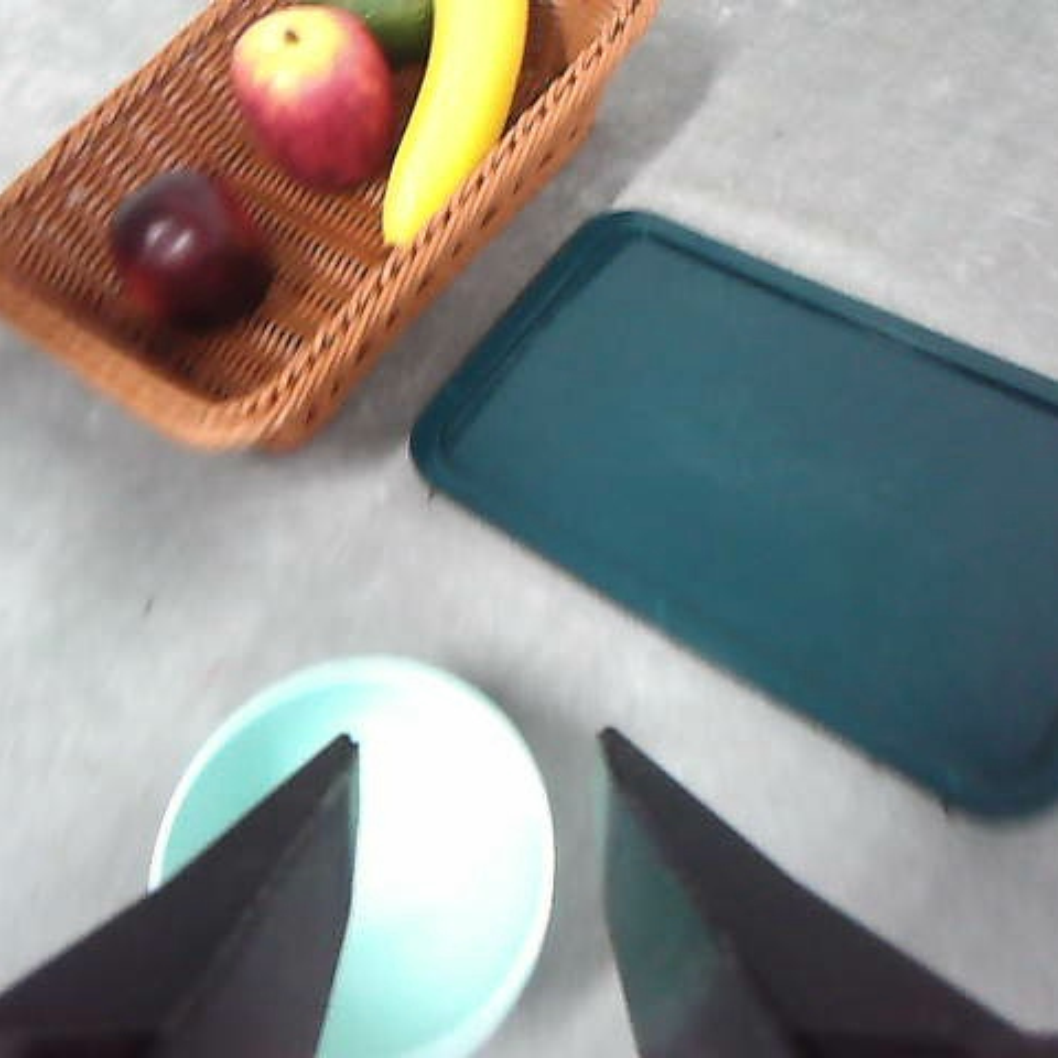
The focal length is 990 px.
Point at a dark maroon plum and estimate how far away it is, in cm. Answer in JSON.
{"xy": [190, 247], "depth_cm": 40.9}
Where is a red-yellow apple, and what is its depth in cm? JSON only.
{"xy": [311, 91], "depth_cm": 42.7}
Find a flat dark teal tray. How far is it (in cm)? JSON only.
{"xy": [807, 499], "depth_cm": 37.0}
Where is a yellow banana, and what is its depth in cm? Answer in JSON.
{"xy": [459, 102], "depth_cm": 42.0}
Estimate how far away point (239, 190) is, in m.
0.489
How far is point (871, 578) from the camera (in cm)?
35.2
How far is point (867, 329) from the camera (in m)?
0.399
